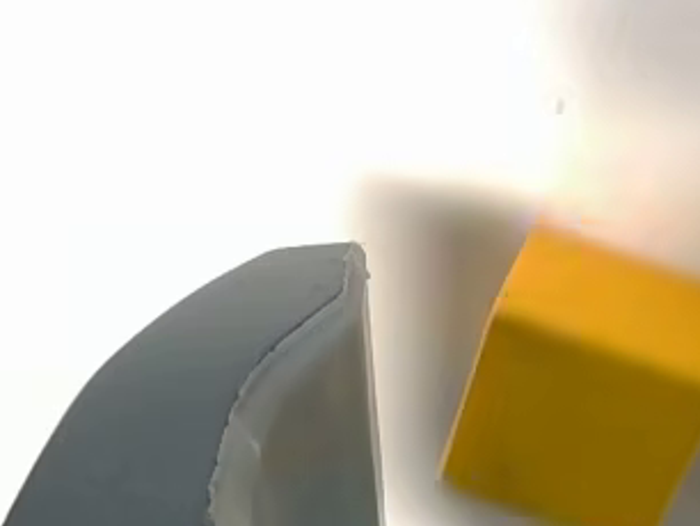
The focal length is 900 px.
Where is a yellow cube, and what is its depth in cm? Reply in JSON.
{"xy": [586, 383], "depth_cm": 14.9}
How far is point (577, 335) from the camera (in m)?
0.15
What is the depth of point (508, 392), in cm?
15.5
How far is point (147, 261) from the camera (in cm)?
21.8
